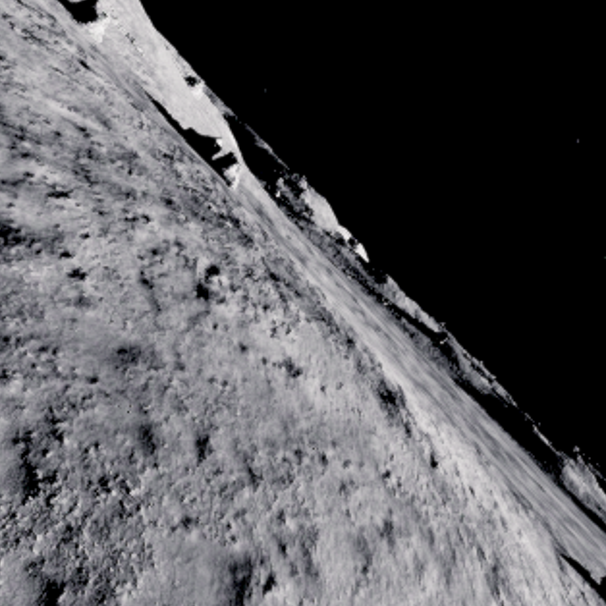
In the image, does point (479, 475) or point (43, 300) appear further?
point (479, 475)

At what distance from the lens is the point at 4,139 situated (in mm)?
13185

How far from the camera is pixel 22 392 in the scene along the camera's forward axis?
8.44 metres

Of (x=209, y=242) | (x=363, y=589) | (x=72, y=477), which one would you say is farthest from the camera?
(x=209, y=242)

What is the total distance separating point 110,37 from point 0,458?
178ft

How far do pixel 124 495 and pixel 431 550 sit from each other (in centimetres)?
925

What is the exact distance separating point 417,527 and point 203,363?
7.08 m

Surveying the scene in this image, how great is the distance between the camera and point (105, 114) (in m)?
22.7

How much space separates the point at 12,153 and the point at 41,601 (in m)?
9.17

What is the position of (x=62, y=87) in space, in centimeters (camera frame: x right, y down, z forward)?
(-710, -659, 2058)

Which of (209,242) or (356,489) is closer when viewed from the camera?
(356,489)

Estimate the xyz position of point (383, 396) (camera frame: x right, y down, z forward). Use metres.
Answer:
(3.24, 3.65, 23.79)

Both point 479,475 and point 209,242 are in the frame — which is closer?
point 209,242

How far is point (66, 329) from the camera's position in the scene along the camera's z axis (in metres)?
10.1

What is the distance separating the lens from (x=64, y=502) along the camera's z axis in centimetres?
758

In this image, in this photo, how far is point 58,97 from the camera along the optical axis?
19072 mm

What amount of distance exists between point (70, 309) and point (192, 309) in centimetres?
387

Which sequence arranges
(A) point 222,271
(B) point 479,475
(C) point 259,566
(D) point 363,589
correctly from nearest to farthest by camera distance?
(C) point 259,566, (D) point 363,589, (A) point 222,271, (B) point 479,475

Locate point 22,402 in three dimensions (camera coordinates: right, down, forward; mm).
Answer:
(-3314, 1219, 8313)

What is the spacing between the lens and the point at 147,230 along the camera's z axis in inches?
626

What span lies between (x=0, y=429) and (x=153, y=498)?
205 centimetres

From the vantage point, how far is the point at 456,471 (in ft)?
81.9

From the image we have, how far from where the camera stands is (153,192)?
63.4ft
